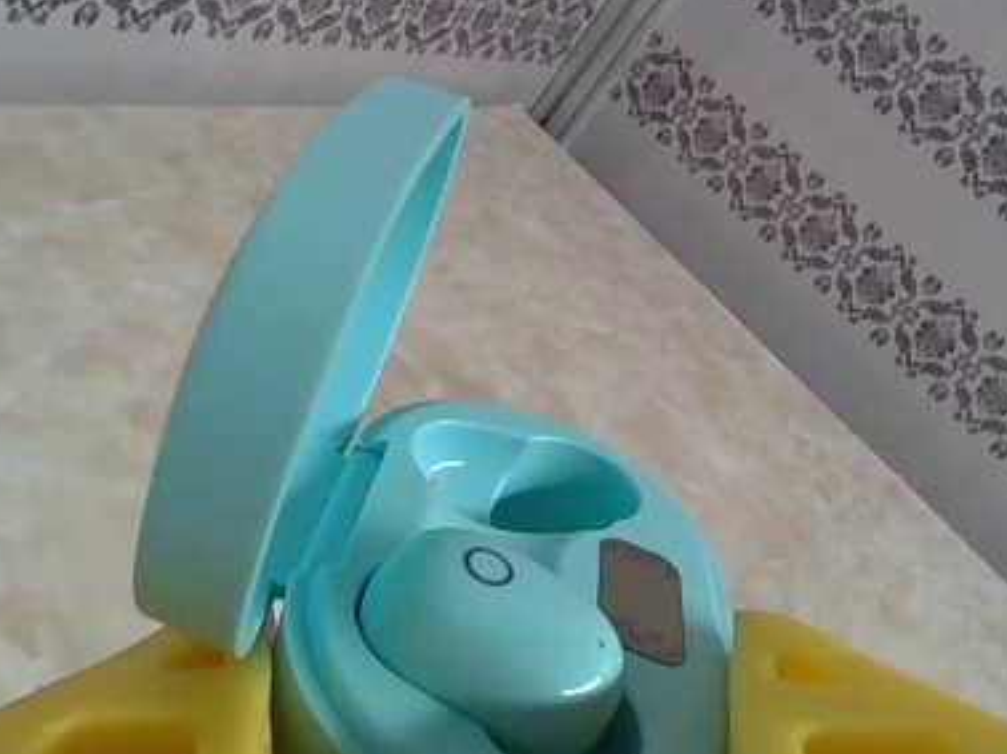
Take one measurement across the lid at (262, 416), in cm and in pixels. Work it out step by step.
True size ~ 4.7 cm
Opposite edges: (176, 624), (402, 83)
Size in pixels = sqrt((402 - 176)**2 + (624 - 83)**2) = 586 px
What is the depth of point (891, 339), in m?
0.811
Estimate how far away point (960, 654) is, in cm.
60.5
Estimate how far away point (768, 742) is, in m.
0.069
